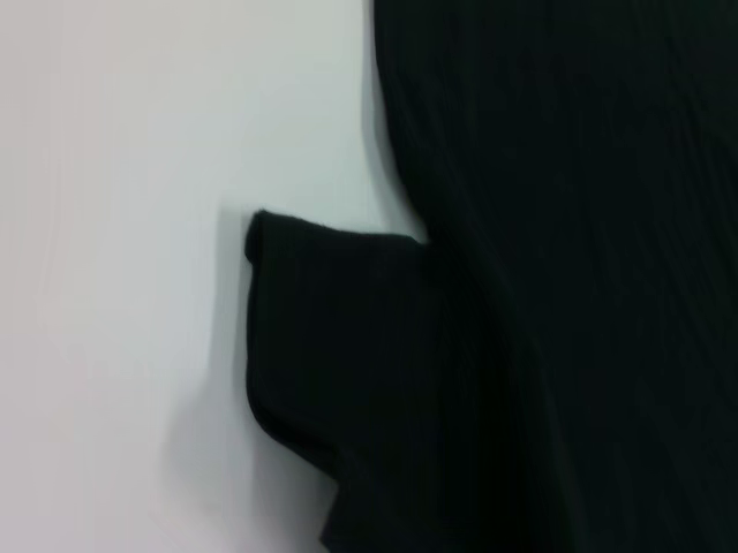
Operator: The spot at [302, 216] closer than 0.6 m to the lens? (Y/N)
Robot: Y
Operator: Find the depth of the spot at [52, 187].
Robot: I'd estimate 0.195 m.
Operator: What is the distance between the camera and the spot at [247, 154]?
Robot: About 0.241 m from the camera.
